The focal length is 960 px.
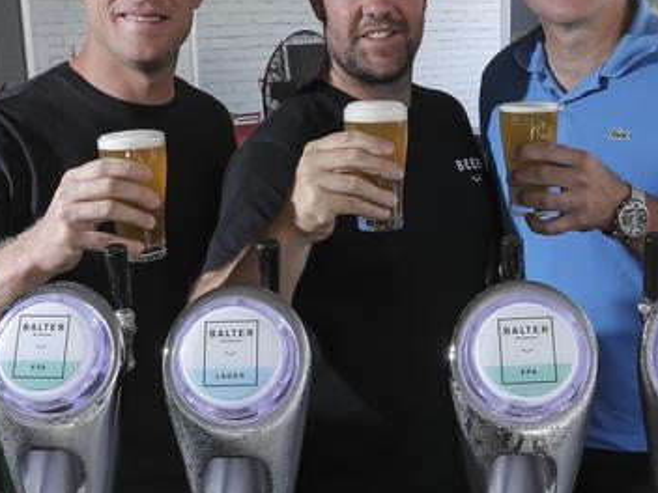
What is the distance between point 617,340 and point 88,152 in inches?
34.9

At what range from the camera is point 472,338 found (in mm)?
643

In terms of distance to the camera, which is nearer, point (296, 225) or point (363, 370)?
point (296, 225)

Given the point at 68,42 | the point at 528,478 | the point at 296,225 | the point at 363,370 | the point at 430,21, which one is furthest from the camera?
the point at 430,21

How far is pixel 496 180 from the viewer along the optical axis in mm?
1631

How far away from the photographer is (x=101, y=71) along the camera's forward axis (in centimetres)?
151

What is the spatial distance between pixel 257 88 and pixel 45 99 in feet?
16.5

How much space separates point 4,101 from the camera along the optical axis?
1464 millimetres

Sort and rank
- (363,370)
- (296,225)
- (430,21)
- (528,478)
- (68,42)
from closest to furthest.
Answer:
(528,478), (296,225), (363,370), (68,42), (430,21)

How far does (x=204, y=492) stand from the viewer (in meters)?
0.67

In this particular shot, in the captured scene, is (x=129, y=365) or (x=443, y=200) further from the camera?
(x=443, y=200)

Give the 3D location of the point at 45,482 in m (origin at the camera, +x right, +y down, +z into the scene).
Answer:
(-0.20, 0.17, 0.70)

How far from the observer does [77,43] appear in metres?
4.78

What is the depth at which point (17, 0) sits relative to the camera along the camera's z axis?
4.52 m

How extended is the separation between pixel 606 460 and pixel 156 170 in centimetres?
89

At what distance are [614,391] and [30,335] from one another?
1114mm

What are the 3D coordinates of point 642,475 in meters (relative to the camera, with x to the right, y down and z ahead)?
(0.50, 0.37, 1.52)

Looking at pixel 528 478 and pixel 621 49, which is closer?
pixel 528 478

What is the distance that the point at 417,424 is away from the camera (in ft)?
4.81

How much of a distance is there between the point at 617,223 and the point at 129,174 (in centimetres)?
62

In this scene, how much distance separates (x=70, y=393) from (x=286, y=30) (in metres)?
6.05

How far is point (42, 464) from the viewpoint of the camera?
2.29ft

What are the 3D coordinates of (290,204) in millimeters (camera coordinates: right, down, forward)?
(-49, -54, 1228)
